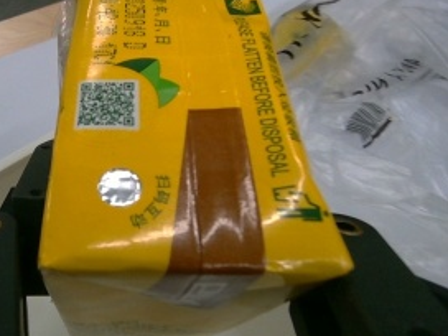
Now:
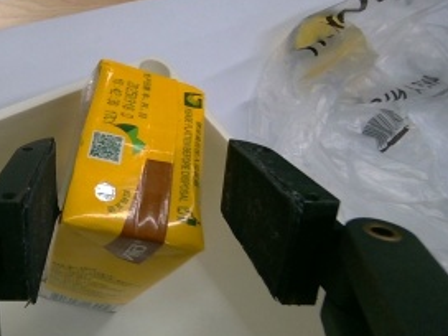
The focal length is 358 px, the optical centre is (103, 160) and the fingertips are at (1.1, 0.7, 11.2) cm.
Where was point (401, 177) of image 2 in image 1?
[384, 174]
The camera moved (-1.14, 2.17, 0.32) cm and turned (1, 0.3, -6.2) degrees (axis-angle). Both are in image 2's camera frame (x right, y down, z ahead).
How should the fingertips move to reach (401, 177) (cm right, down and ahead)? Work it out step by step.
Match in image 1: (384, 174)
Lens distortion: small
Without the rotation = (384, 174) rotated by (-1, -0.3, 6.2) degrees = (378, 210)
Disparity in y = 210 - 177 = 33 px
Pixels from centre = 210 - 160 = 50 px
Depth = (focal length · move down - pixels from centre · move ahead) / disparity = (358 · 2.17 - 50 · 0.32) / 33 = (776.86 - 16) / 33 = 760.86 / 33 = 23.1 cm
Right of the camera ≈ 19.5 cm
Down from the camera ≈ 1.1 cm
Offset = (right, down, depth) - fingertips = (19.5, 1.1, 23.1) - (1.1, 0.7, 11.2) = (18.4, 0.4, 11.9) cm
Would closing now pinch that exact spot? no
